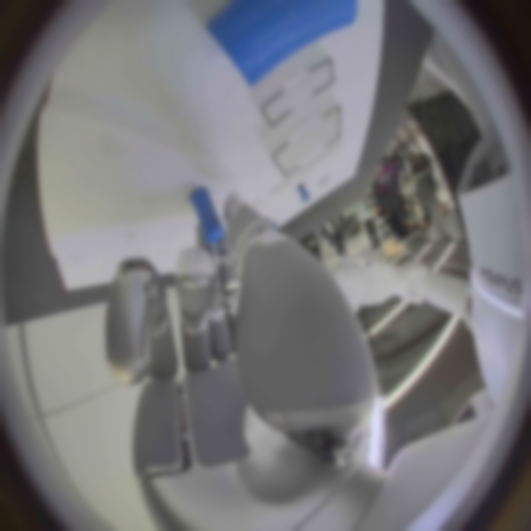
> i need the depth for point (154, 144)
Approximately 2.7 inches.
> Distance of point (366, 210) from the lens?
Approximately 113.7 inches.
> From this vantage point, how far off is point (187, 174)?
Approximately 4.1 inches.
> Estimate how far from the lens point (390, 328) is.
Approximately 84.5 inches.
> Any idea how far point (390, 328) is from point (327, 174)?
Approximately 130.6 inches.
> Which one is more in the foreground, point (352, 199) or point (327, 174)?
Point (327, 174).
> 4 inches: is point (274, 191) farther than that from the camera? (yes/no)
Yes.
